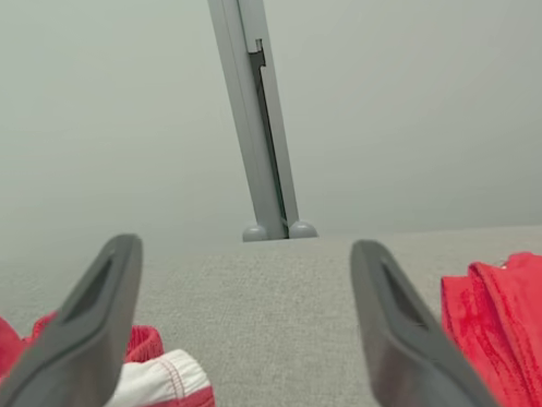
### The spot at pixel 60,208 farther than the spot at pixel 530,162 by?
174 mm.

